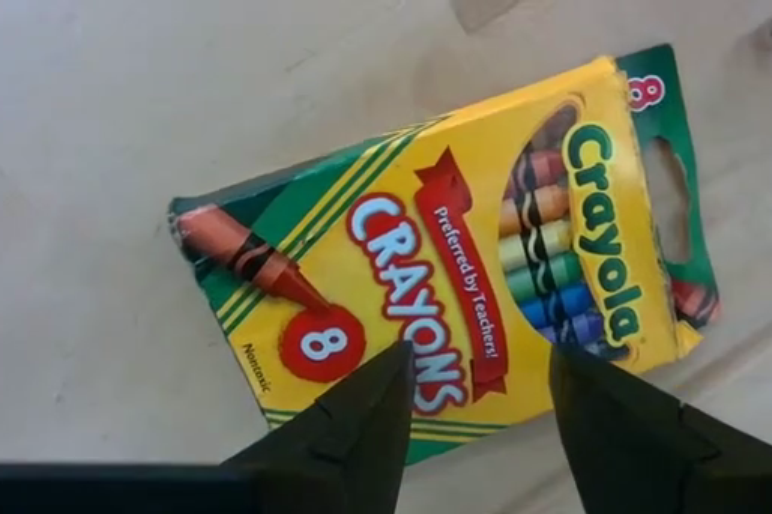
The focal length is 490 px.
Prompt: Say the depth of the crayon box near [451, 257].
Response: I'd estimate 10.2cm.

Prompt: on the wrist cam picture how far up or down is the crayon box near [451, 257] from where the fingers aim
Response: Offset is 2.4cm up.

Prompt: What lateral offset do the fingertips have to make up to be aligned with the crayon box near [451, 257]?
Response: Just about 0.8cm left.

